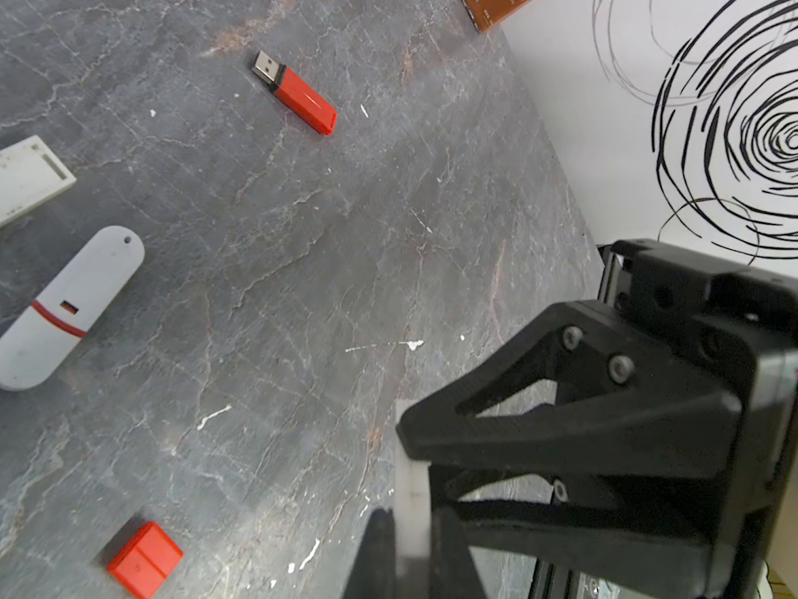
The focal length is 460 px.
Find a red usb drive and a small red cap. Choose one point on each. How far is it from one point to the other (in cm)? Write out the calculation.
Red usb drive: pixel (285, 82), depth ≈ 25.0 cm
Small red cap: pixel (149, 556), depth ≈ 15.1 cm
Offset in the image plane ≈ 18.6 cm
Depth offset = 25.0 − 15.1 = 9.9 cm
Straight-line distance = √(offset in the image plane² + depth offset²) = √(18.6² + 9.9²) = 21.1 cm
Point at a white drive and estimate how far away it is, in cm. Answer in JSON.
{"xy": [54, 323], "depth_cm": 14.6}
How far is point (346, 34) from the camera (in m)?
0.317
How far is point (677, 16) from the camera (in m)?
0.532
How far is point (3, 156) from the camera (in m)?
0.147
